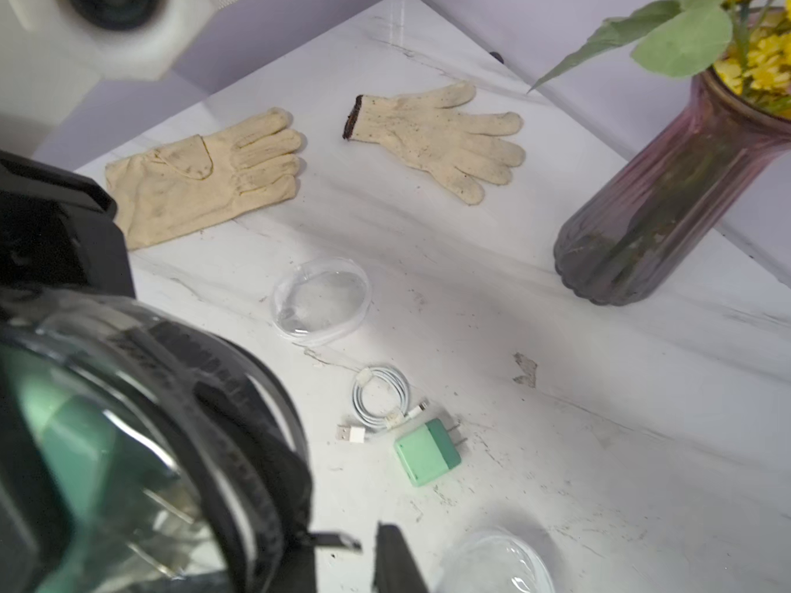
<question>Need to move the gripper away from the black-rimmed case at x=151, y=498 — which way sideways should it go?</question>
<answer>Right.</answer>
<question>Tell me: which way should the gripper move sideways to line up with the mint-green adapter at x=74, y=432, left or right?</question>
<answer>Left.</answer>
